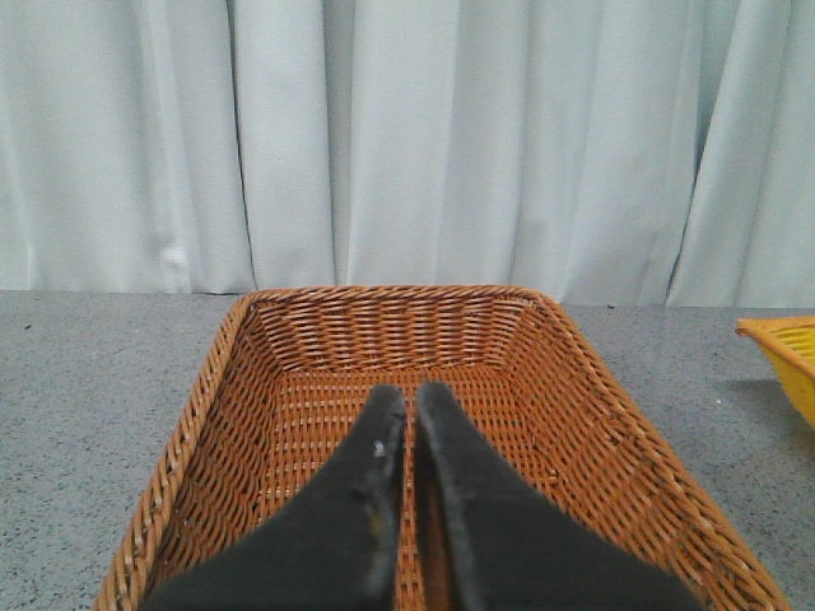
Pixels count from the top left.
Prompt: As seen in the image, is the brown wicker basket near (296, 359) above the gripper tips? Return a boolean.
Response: True.

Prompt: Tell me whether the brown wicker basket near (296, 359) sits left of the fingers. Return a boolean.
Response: True

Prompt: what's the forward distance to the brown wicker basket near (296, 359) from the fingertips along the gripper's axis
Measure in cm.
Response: 32.7cm.

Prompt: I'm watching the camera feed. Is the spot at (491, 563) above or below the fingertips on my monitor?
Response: Below.

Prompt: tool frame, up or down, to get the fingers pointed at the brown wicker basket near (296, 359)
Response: Down.

